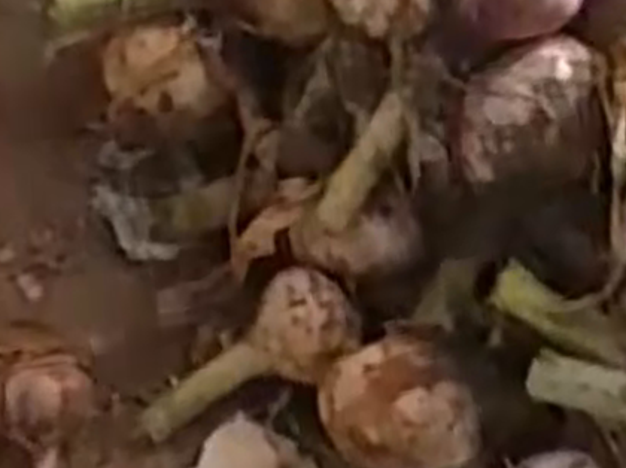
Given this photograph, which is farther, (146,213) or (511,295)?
(146,213)

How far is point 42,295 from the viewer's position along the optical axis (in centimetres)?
47.6

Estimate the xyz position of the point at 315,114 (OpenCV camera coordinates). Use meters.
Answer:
(0.001, -0.045, 0.436)

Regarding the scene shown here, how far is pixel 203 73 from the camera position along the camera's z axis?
449 millimetres

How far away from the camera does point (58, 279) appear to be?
1.573 ft

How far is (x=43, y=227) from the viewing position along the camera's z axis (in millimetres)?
486

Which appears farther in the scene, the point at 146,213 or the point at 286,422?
the point at 146,213

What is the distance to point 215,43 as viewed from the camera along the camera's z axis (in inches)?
17.72

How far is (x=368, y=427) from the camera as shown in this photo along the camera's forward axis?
37.1 cm

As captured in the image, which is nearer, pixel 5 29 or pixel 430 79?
pixel 430 79

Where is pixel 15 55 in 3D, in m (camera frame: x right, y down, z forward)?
(-0.137, -0.082, 0.539)

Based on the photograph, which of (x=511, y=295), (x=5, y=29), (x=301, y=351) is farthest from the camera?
(x=5, y=29)

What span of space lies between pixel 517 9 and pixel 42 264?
0.22 meters

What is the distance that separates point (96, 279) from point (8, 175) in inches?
2.63

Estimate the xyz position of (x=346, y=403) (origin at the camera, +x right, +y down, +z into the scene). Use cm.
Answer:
(1.1, 5.4, 37.6)

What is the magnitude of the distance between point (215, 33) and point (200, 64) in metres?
0.02

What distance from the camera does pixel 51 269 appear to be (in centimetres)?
48.0

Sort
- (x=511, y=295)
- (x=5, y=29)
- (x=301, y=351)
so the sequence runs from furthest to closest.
1. (x=5, y=29)
2. (x=301, y=351)
3. (x=511, y=295)

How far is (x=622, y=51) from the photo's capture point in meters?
0.38

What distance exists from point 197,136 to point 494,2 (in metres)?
0.16

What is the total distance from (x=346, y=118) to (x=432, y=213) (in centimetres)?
4.9

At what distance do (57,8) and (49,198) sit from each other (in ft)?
0.28

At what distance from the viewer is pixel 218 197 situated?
0.47 meters
